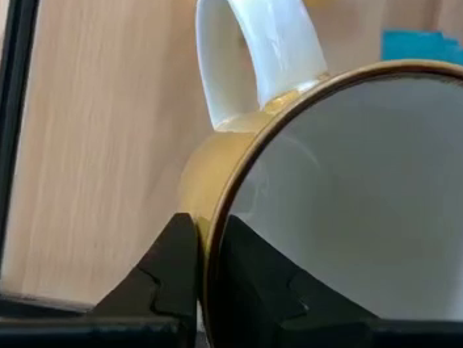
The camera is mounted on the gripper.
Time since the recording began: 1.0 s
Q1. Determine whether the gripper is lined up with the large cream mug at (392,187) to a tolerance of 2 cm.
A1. No.

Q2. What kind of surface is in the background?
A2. It is a light brown surface with a wood grain look.

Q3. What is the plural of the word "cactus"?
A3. Cacti or cactuses

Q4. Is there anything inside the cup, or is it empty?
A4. The part of the cup's inside that can be seen looks empty.

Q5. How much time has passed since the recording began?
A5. 1.0 s has passed since the recording began.

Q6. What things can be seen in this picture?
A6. A mug, black gripper fingers, a blue-green item, a wood-look surface

